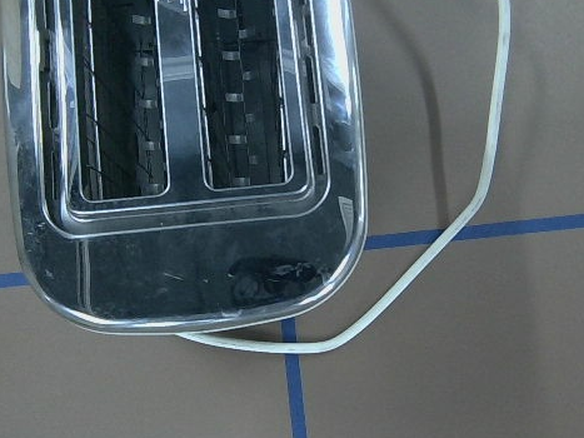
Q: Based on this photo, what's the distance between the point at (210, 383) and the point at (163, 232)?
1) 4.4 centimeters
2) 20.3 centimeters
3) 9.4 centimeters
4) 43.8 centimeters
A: 2
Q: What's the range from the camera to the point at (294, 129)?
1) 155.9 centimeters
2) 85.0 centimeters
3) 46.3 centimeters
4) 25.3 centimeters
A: 4
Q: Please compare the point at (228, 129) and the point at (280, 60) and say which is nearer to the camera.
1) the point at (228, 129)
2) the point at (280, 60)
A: 2
